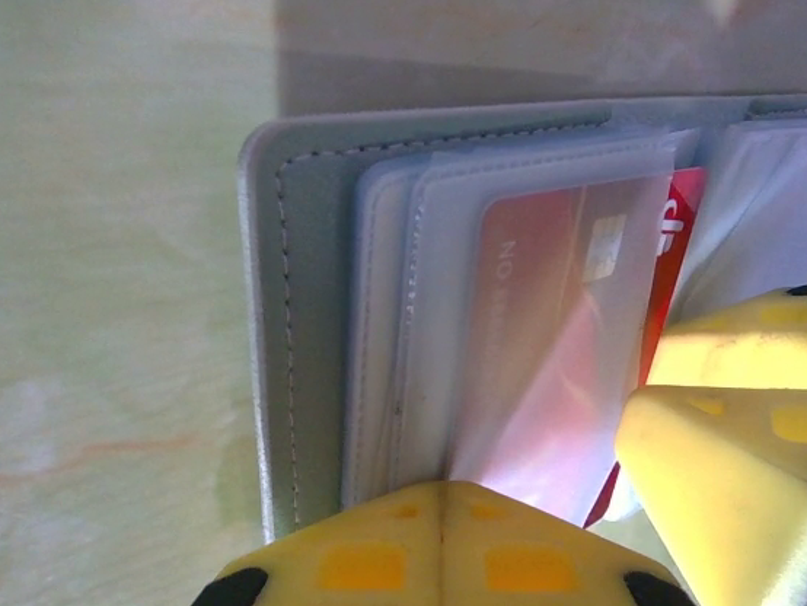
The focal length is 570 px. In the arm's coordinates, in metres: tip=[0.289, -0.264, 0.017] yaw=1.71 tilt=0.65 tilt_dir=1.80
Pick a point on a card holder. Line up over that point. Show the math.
Card holder: at (300, 166)
Where the gripper would land: (442, 475)
Error right in the picture ≈ -0.018 m
Error up in the picture ≈ 0.053 m
Picture right, in the arm's axes = (cos(yaw), sin(yaw)) = (cos(1.71), sin(1.71)) = (-0.139, 0.990)
Picture up, in the arm's axes = (-sin(yaw), cos(yaw)) = (-0.990, -0.139)
Move = error right × picture right + error up × picture up = -0.018 × (-0.139, 0.990) + 0.053 × (-0.990, -0.139) = (-0.050, -0.025) m
Goal = tip + move = (0.289, -0.264) + (-0.050, -0.025) = (0.239, -0.289) m
Distance to move = √((-0.050)² + (-0.025)²) = 0.056 m
Lined up before moving (within 0.02 m)? 0.056 ≥ 0.02, so no
